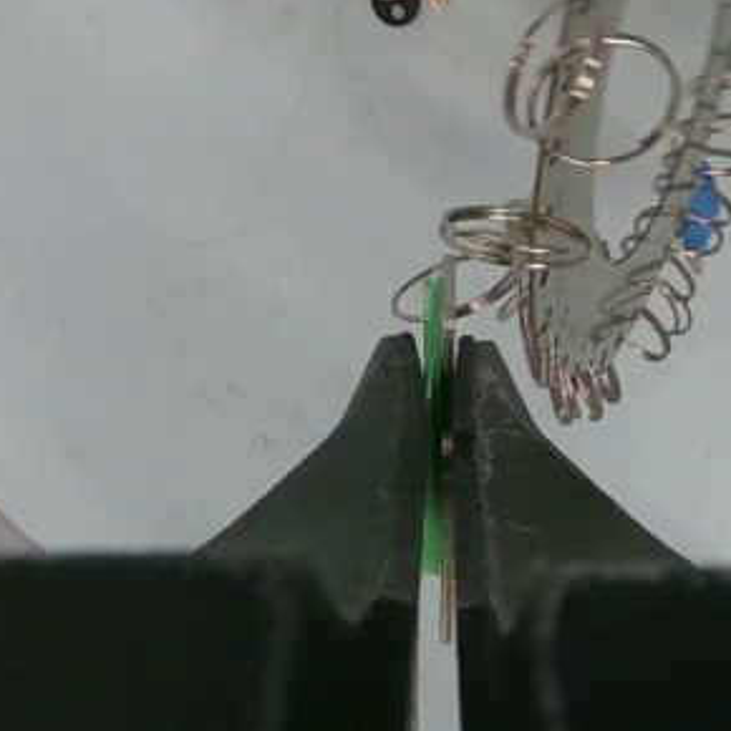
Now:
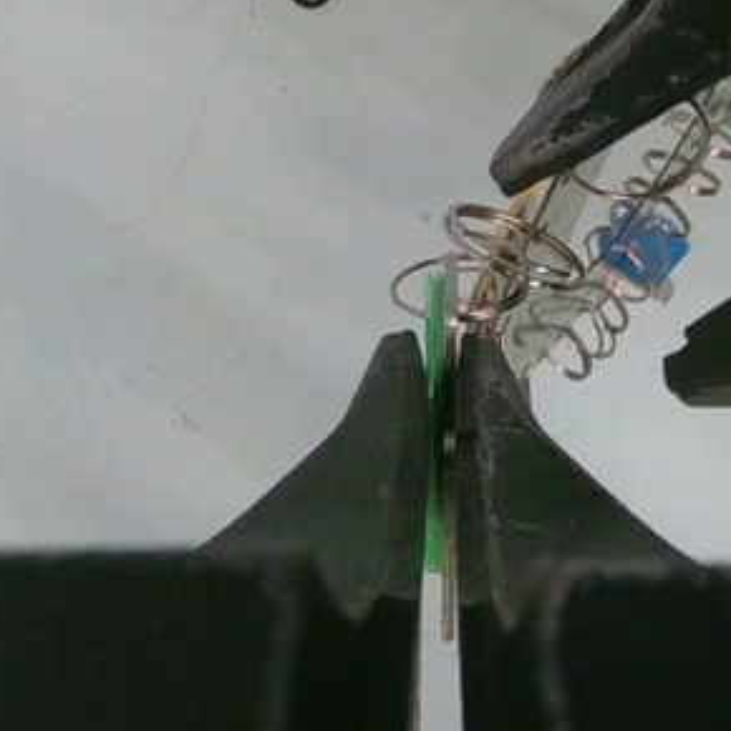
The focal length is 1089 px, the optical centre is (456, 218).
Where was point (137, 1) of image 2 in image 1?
[223, 16]
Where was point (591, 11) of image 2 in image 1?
[687, 33]
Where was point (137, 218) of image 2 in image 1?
[219, 234]
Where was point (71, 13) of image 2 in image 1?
[159, 28]
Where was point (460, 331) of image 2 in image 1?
on the gripper
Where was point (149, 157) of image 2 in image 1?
[233, 174]
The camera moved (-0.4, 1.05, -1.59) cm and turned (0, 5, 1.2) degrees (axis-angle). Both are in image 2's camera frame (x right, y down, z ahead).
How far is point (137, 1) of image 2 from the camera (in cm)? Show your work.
Match in image 1: (223, 16)
Lens distortion: small
Without the rotation = (223, 16) rotated by (0, -5, -1.2) degrees = (117, 17)
Disparity in x = 117 - 137 = -20 px
Pixels from centre = 117 - 456 = -339 px
Depth = (focal length · move right - pixels from centre · move ahead) / disparity = (1089 · (-0.4) - (-339) · (-1.59)) / (-20) = (-435.6 - 539.01) / (-20) = -974.61 / (-20) = 48.7 cm
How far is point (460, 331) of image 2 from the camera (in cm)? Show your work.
Match in image 1: it moves with the camera, so can't triangulate
Depth by eye ≈ 13.9 cm
